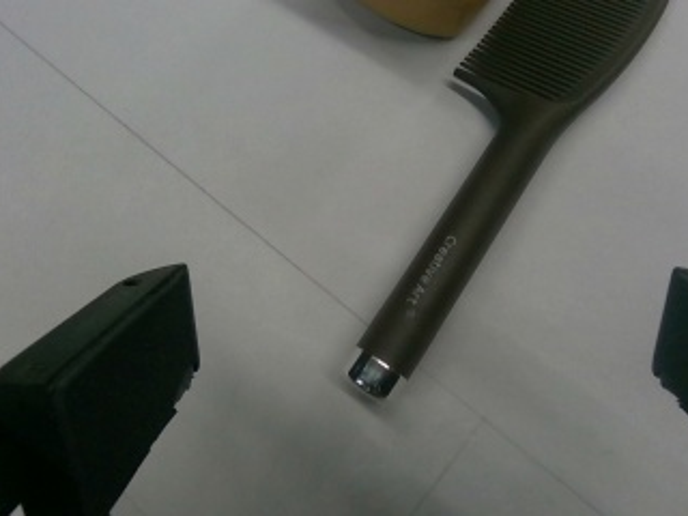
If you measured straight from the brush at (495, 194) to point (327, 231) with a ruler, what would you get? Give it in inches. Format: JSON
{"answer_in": 2.3}
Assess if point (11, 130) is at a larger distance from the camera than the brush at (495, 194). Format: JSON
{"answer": true}
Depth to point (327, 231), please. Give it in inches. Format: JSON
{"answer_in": 6.7}
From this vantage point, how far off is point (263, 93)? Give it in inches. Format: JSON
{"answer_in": 7.3}
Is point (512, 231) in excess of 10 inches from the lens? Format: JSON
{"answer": false}
